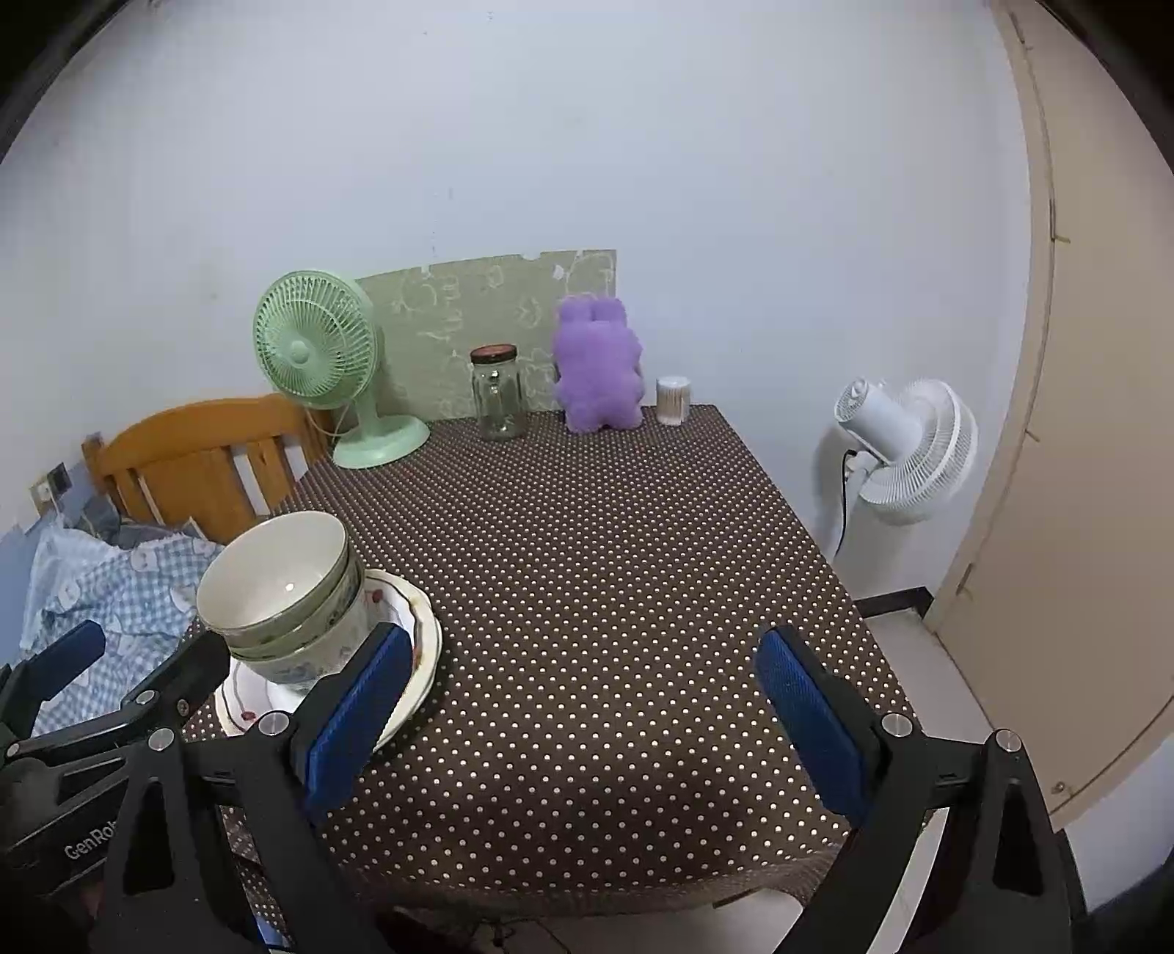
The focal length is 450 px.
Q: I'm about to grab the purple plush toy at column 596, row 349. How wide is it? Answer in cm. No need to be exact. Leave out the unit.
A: 13
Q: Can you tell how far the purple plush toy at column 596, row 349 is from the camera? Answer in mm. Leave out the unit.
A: 662
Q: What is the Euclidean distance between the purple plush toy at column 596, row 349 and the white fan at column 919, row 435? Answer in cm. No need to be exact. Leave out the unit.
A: 58
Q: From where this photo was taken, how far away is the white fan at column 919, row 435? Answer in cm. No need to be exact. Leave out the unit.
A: 63
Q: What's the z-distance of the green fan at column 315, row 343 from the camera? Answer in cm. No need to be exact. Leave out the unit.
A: 50
